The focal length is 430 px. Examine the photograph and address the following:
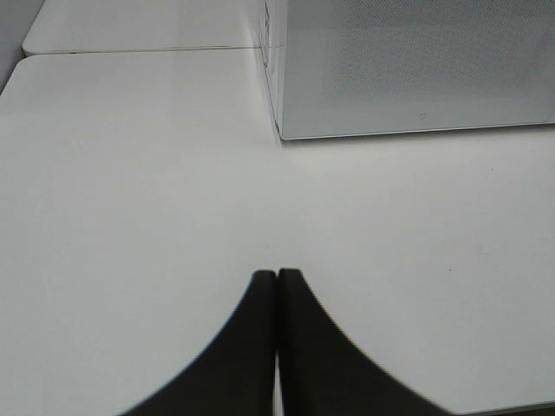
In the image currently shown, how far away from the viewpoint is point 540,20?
43.6 centimetres

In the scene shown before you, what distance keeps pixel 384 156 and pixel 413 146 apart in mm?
42

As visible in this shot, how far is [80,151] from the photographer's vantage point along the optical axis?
0.521m

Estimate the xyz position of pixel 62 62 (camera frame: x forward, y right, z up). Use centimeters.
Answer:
(65.4, -32.4, 19.1)

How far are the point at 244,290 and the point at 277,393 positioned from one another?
29.5 centimetres

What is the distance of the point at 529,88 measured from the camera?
500mm

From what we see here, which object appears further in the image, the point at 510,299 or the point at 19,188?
the point at 19,188

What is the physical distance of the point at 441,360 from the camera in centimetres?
35.6

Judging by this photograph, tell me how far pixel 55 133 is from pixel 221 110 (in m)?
0.210

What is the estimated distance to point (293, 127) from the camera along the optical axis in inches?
19.76

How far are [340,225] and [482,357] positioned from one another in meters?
0.170

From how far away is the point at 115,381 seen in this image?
0.340 meters

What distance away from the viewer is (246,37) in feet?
2.352

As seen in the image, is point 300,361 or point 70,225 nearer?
point 300,361

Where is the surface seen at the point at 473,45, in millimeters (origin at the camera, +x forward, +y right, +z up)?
(448, 205, 149)

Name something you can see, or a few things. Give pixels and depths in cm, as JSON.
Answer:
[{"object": "white microwave", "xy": [416, 70], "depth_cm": 46.3}]

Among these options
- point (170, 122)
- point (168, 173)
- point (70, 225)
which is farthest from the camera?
point (170, 122)

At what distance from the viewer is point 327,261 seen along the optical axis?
41.8 centimetres
